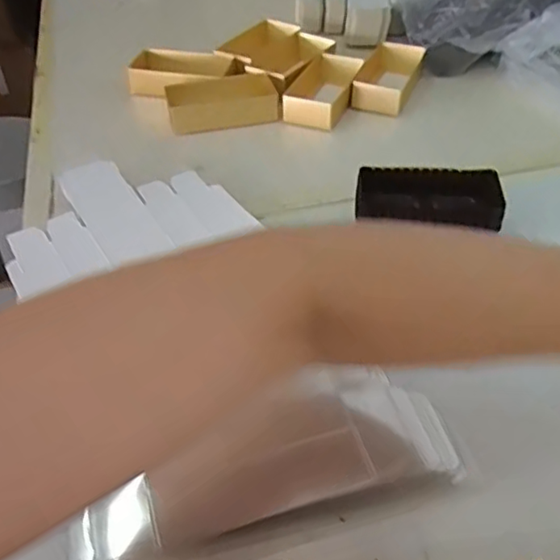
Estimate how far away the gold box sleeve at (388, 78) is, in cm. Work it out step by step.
Opposite edges: (393, 42), (377, 113)
Actual size ~ 8.4 cm
Size in pixels = sqrt((393 - 377)**2 + (113 - 42)**2) = 73 px
Focal length ~ 590 px
Depth = focal length * actual size / size in pixels = 590 * 8.4 / 73 = 67.9 cm
